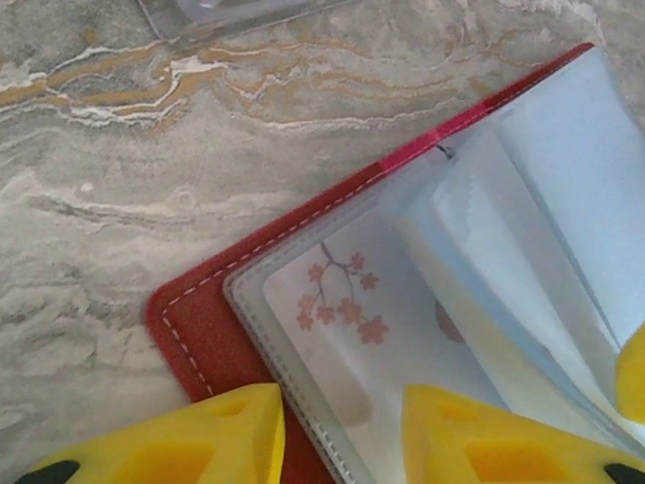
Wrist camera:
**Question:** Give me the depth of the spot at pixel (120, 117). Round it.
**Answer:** 9 centimetres

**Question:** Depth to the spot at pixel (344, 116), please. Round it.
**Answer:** 12 centimetres

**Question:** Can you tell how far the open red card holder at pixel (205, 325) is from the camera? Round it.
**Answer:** 9 centimetres

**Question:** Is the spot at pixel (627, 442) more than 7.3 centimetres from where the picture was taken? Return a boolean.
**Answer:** True

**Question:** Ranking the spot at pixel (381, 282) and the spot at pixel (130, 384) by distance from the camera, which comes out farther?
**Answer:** The spot at pixel (381, 282)

